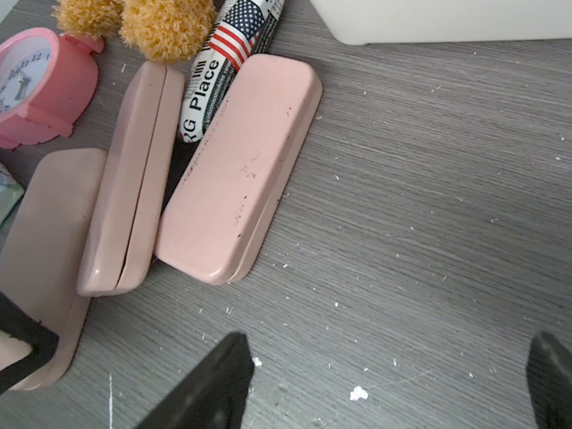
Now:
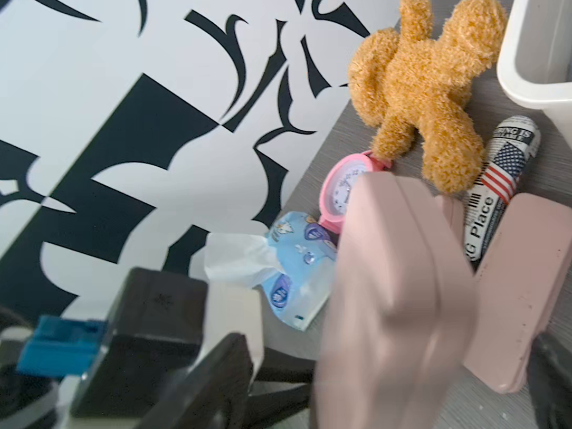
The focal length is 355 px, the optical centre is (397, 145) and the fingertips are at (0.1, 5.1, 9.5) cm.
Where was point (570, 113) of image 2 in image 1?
out of view
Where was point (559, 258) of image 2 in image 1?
[290, 117]
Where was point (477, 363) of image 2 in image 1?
[183, 256]
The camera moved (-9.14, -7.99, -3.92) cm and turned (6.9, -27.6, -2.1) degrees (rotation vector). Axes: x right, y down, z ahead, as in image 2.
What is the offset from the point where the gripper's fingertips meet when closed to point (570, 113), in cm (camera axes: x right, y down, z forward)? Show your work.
Match in image 1: out of view, so can't triangulate
Depth by eye ≈ 23.4 cm
Right of the camera = (x - centre x) · depth / focal length = (570 - 397) · 23.4 / 355 = 11.4 cm
Down from the camera = (y - centre y) · depth / focal length = (113 - 145) · 23.4 / 355 = -2.1 cm
Offset = (right, down, depth) - fingertips = (11.4, -2.1, 23.4) - (0.1, 5.1, 9.5) = (11.3, -7.2, 13.9) cm
Between the fingers? no
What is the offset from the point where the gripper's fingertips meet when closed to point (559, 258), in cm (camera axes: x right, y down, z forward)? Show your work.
Match in image 1: (290, 117)
Lens distortion: small, but non-square pixels can throw off triangulation
Depth by eye ≈ 31.1 cm
Right of the camera ≈ 14.2 cm
Down from the camera ≈ 9.2 cm
Offset = (right, down, depth) - fingertips = (14.2, 9.2, 31.1) - (0.1, 5.1, 9.5) = (14.1, 4.1, 21.6) cm
Between the fingers? no
